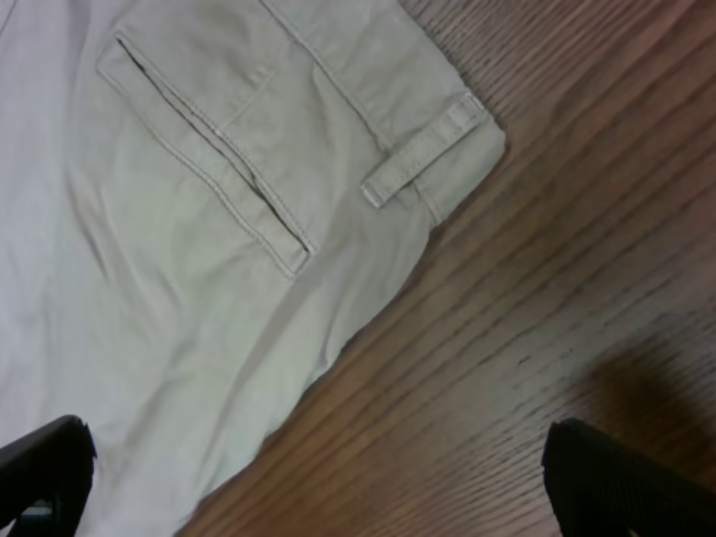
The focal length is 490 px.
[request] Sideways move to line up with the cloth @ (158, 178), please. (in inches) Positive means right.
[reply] -3.3
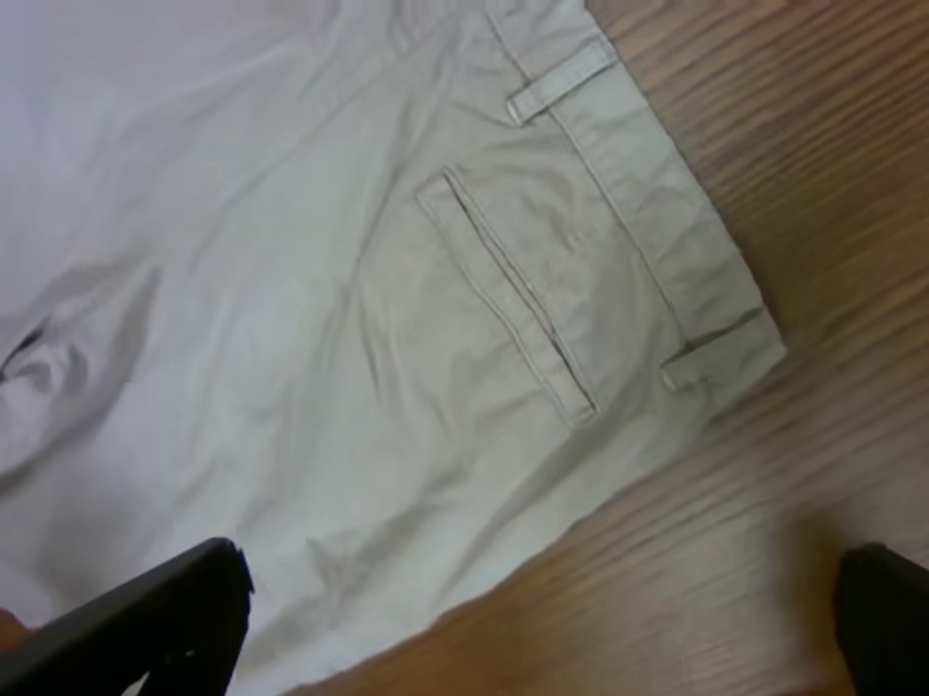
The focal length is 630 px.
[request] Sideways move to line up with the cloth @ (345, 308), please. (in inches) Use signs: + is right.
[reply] -4.2
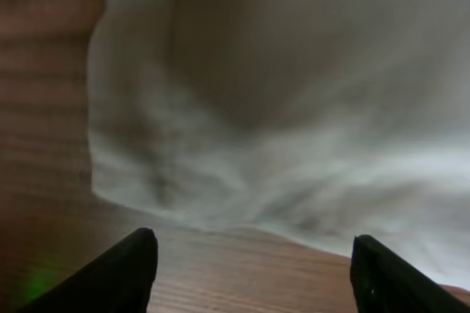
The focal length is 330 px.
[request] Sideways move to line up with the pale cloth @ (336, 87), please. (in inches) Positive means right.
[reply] +1.1
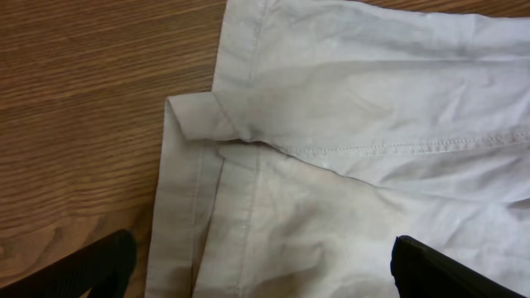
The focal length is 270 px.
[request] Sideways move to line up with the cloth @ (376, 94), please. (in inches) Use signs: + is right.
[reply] +3.4
